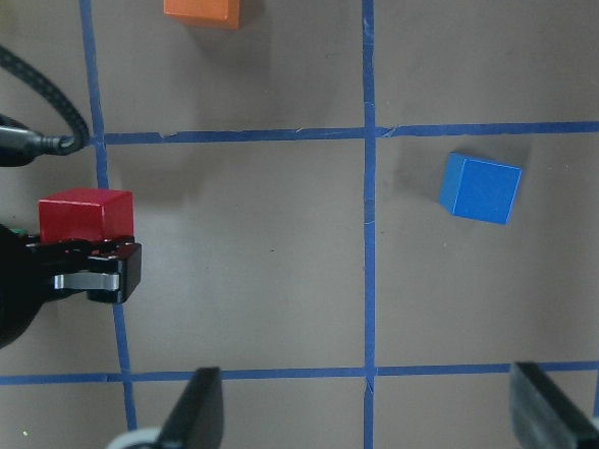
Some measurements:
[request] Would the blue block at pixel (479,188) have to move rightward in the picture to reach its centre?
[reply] No
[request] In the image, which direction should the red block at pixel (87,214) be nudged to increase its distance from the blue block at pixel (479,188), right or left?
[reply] Left
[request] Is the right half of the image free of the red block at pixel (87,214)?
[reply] Yes
